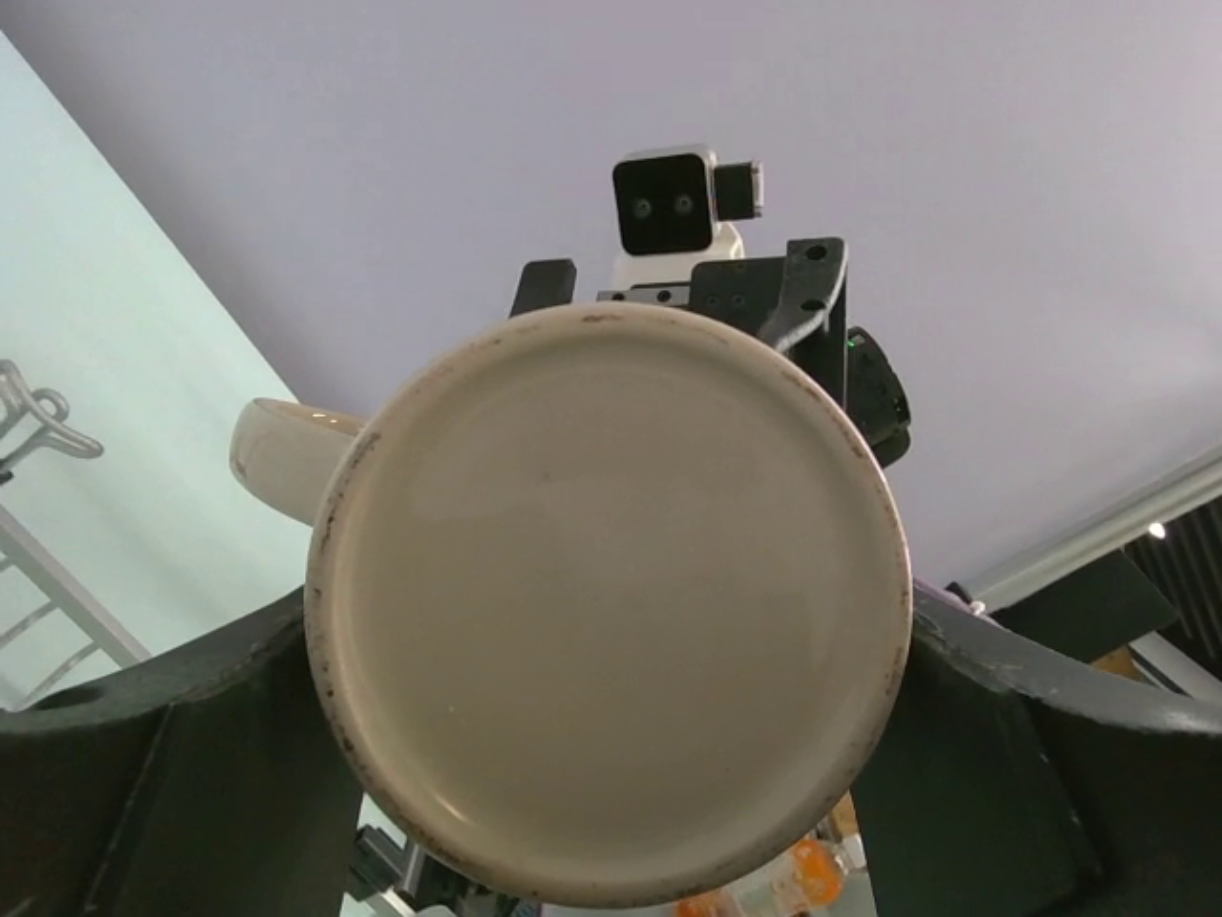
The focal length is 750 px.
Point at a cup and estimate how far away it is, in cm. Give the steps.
Location: (608, 583)
Endpoints: (321, 698), (893, 511)
Size in pixels = √((893 − 321)² + (698 − 511)²) = 602 px
Physical size ≈ 7.3 cm
Distance from the camera = focal length × physical size / size in pixels = 750 × 7.3 / 602 = 9.1 cm
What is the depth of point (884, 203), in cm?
72.1
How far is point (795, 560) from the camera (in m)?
0.092
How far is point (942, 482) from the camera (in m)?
0.823
